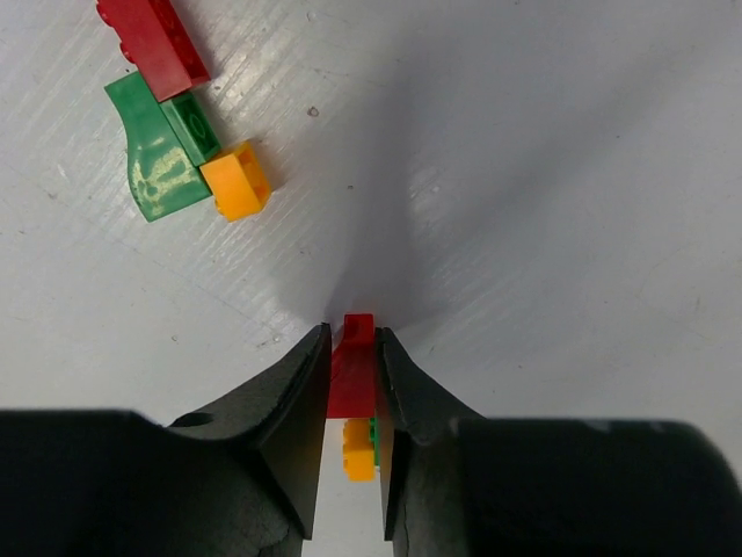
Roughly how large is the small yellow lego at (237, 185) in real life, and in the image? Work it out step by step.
Physical size: about 1.6 cm
Endpoints: (223, 154), (251, 213)
Apparent size = sqrt((251 - 223)^2 + (213 - 154)^2) = 65 px
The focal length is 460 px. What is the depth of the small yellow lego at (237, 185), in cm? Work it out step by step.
Depth = focal length * physical size / apparent size = 460 * 1.6 / 65 = 11.3 cm
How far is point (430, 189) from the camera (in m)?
0.132
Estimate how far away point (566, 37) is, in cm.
11.4
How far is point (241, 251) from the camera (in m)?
0.139
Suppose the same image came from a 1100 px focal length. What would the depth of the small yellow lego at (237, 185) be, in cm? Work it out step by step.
Depth = focal length * physical size / apparent size = 1100 * 1.6 / 65 = 27.1 cm
